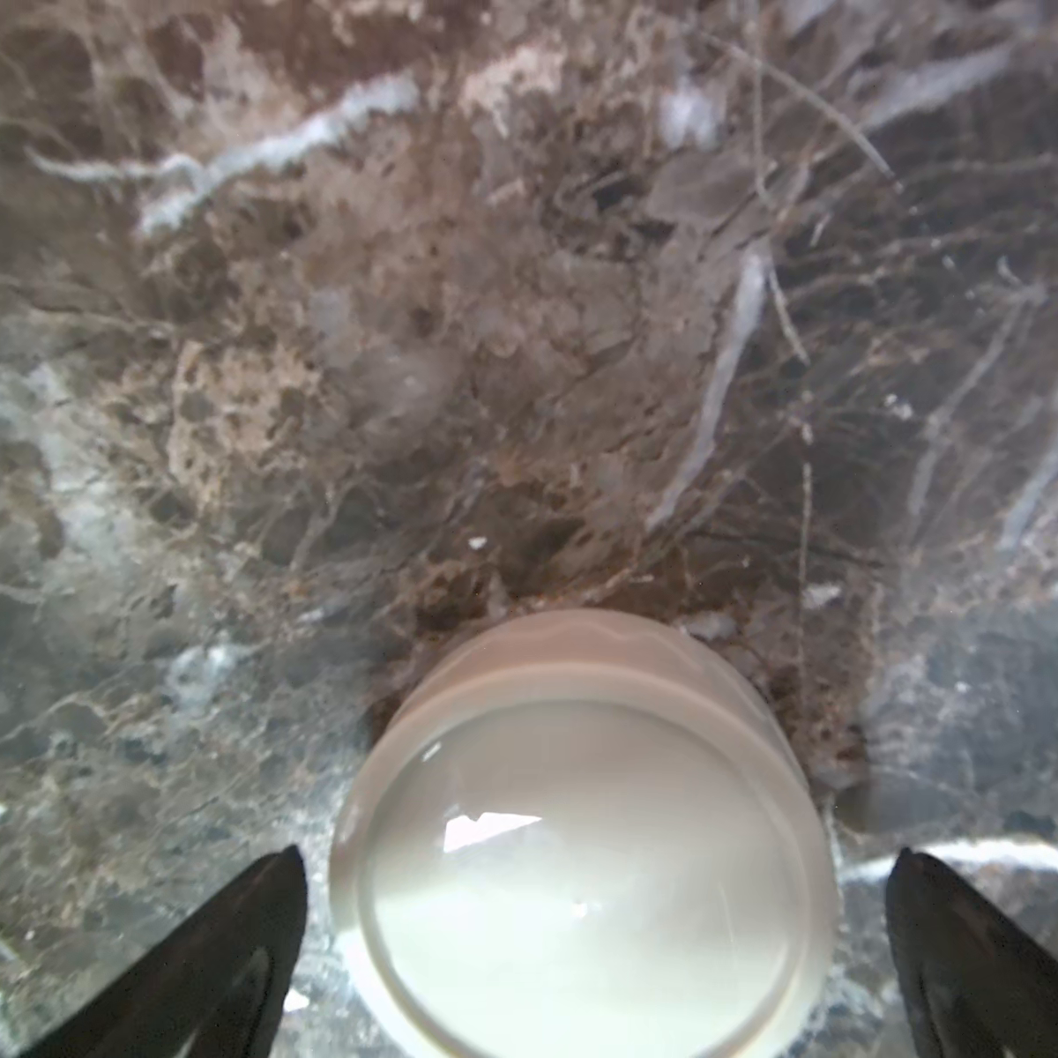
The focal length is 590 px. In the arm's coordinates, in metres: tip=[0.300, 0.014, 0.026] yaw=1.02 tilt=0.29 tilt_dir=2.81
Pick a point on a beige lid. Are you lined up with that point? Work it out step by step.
Beige lid: pixel (577, 915)
Where the gripper would land: (594, 882)
Gap right in the picture ~ -0.002 m
Gap up in the picture ~ -0.001 m
Picture right, in the arm's axes = (cos(yaw), sin(yaw)) = (cos(1.02), sin(1.02)) = (0.523, 0.852)
Picture up, in the arm's axes = (-sin(yaw), cos(yaw)) = (-0.852, 0.523)
Move = gap right * picture right + gap up * picture up = -0.002 * (0.523, 0.852) + (-0.001) * (-0.852, 0.523) = (0.000, -0.002) m
Target = tip + move = (0.300, 0.014) + (0.000, -0.002) = (0.300, 0.012) m
Length of the move = sqrt(0.000**2 + (-0.002)**2) = 0.002 m
Lined up (within 0.02 m)? 0.002 < 0.02, so yes
